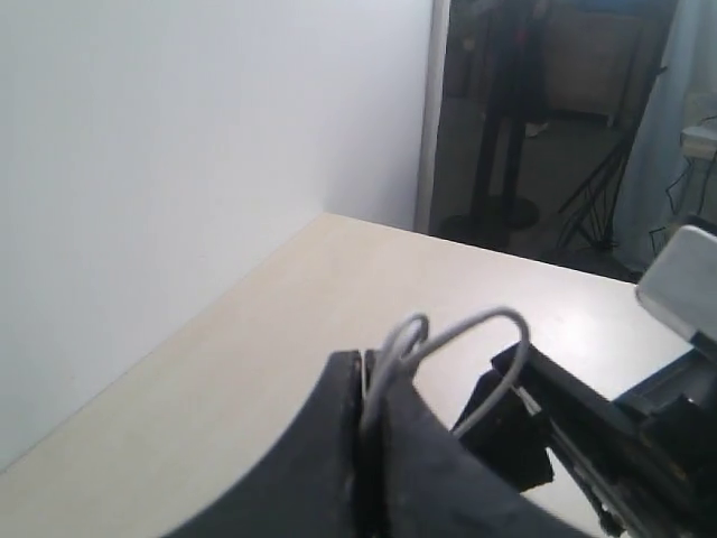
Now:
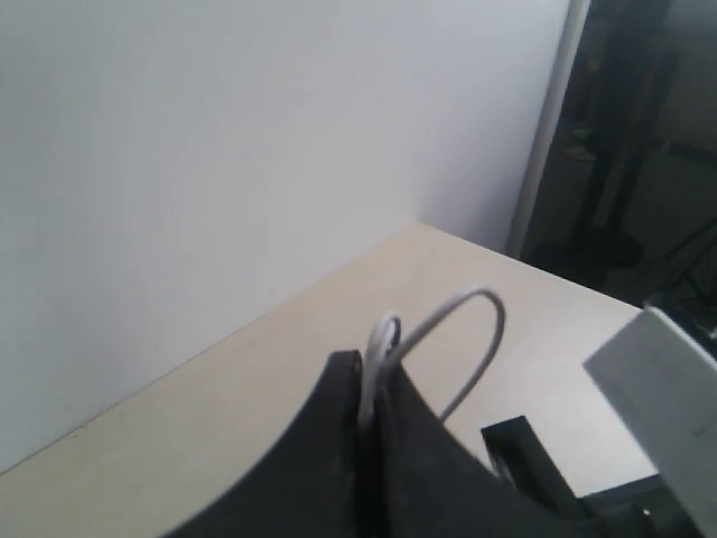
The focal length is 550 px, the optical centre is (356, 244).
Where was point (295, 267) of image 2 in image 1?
[207, 274]
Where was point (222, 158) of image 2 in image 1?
[110, 173]
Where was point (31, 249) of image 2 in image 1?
out of view
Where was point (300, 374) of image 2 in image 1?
[229, 379]
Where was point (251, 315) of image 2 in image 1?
[169, 330]
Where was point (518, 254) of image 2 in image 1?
[426, 229]
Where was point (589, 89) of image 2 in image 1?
[469, 67]
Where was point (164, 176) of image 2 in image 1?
[48, 199]
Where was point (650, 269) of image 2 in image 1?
[546, 227]
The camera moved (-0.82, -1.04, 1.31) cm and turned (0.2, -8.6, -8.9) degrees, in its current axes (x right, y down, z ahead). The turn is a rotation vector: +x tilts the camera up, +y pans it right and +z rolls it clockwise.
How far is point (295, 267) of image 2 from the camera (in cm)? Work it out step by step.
Match in image 1: (207, 274)
Lens distortion: small
With the camera's turn undone = (207, 274) rotated by (-0.2, 8.6, 8.9) degrees = (290, 259)
Disparity in y = 259 − 267 = -8 px, too small to triangulate
Depth ≈ 75.3 cm
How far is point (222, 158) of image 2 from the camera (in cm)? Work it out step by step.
Match in image 1: (110, 173)
Lens distortion: small
With the camera's turn undone = (110, 173) rotated by (-0.2, 8.6, 8.9) degrees = (216, 149)
Disparity in y = 149 − 158 = -9 px, too small to triangulate
Depth ≈ 56.7 cm
